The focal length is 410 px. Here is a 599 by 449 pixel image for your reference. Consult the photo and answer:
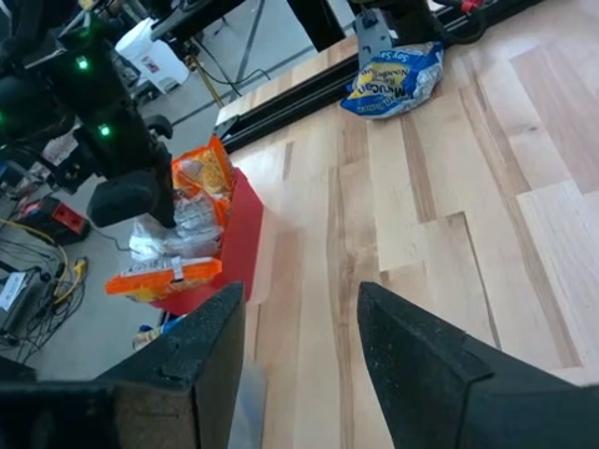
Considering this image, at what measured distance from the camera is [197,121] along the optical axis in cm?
331.8

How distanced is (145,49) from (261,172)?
153.58 inches

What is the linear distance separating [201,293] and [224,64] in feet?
11.767

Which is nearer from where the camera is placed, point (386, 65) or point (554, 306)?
point (554, 306)

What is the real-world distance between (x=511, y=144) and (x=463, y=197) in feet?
0.240

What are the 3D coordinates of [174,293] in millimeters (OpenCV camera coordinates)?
(-139, 77, 436)

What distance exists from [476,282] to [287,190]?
0.289 metres

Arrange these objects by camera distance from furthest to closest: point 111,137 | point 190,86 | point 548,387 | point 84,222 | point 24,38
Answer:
point 190,86 > point 84,222 > point 111,137 > point 24,38 > point 548,387

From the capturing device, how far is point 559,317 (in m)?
0.305

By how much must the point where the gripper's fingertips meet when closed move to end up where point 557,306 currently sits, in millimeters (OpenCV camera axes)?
(187, 40, 200)

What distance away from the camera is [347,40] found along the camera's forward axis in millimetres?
725

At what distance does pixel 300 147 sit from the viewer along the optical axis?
61.4 cm

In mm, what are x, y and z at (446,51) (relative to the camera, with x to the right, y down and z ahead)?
(196, -233, 562)

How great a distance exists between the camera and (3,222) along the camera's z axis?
140.69 inches

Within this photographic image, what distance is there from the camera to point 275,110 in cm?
70.9

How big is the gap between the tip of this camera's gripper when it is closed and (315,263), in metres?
0.351

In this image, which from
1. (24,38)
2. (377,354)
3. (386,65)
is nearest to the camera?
(377,354)

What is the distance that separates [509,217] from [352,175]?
0.195m

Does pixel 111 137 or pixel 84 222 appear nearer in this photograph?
pixel 111 137

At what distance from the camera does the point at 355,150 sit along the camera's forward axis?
541 millimetres

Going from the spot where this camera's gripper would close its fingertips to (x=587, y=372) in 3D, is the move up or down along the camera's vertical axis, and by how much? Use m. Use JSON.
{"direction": "down", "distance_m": 0.077}

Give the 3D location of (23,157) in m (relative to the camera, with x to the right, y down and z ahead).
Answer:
(-0.240, -0.058, 0.330)

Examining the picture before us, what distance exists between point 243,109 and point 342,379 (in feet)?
1.877

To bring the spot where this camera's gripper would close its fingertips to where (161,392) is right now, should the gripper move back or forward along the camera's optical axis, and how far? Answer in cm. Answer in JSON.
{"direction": "back", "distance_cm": 6.6}

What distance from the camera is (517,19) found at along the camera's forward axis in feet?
1.718

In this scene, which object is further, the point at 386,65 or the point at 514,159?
the point at 386,65

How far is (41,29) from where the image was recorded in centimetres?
30.6
